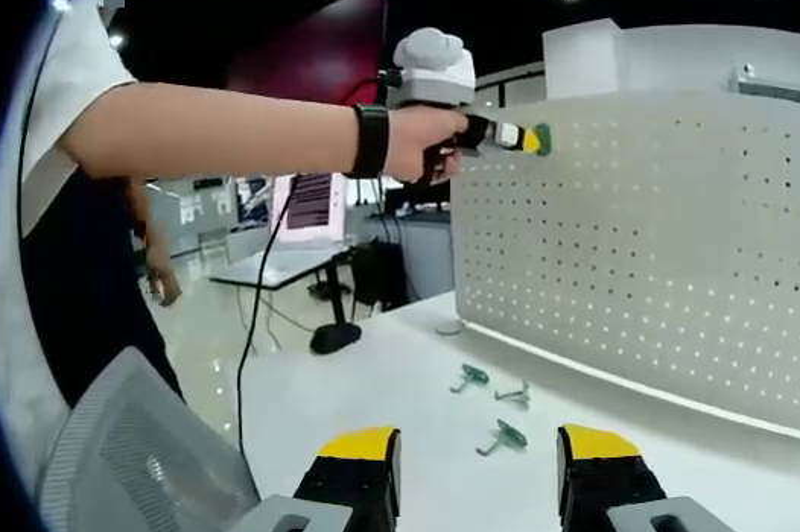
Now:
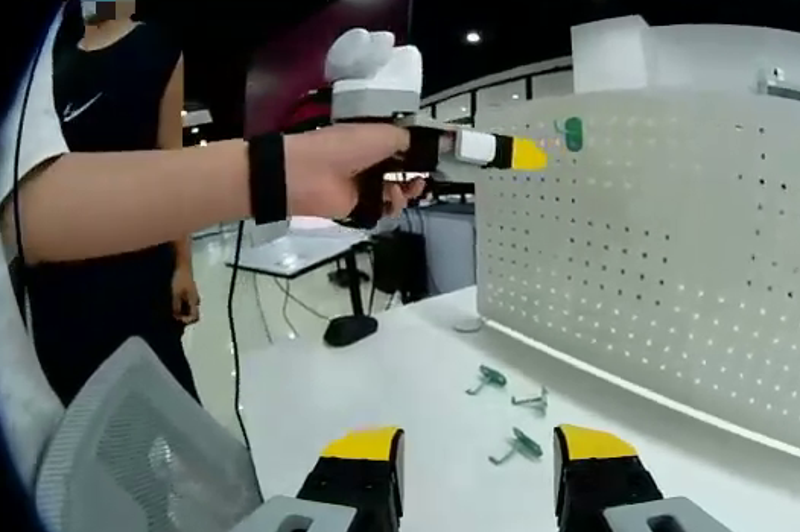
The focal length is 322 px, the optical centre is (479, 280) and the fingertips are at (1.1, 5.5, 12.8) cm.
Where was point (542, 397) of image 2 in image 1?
[523, 391]
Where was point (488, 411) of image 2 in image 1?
[473, 406]
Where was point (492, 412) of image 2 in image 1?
[476, 407]
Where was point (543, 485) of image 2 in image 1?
[539, 480]
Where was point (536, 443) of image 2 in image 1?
[521, 434]
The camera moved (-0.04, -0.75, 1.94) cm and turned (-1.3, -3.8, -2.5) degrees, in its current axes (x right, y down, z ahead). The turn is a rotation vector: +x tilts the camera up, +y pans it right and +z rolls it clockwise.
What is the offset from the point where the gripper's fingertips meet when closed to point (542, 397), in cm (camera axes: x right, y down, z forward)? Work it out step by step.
Match in image 1: (523, 391)
Lens distortion: too large to triangulate
Depth ≈ 36.0 cm
Right of the camera ≈ 7.4 cm
Down from the camera ≈ 13.9 cm
From the fingertips = (right, down, depth) − fingertips = (7.4, 13.9, 36.0) − (1.1, 5.5, 12.8) = (6.3, 8.4, 23.2) cm
Is that point where the fingertips would close? no
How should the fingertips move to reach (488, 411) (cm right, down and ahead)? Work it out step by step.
Match in image 1: (473, 406)
Lens distortion: small
With the camera's turn undone = (473, 406) rotated by (1.3, 3.8, 2.5) degrees = (489, 398)
Shift in y = 398 − 411 = -13 px
Pixels from centre = 398 − 280 = 118 px
Depth = (focal length × move down − pixels from centre × move ahead) ÷ shift = (322 × (-0.75) − 118 × 1.94) ÷ (-13) = (-241.5 − 228.92) ÷ (-13) = -470.42 ÷ (-13) = 36.2 cm
Right of the camera ≈ 1.1 cm
Down from the camera ≈ 15.6 cm
From the fingertips = (right, down, depth) − fingertips = (1.1, 15.6, 36.2) − (1.1, 5.5, 12.8) = (0.0, 10.1, 23.4) cm
Is that point where the fingertips would close? no
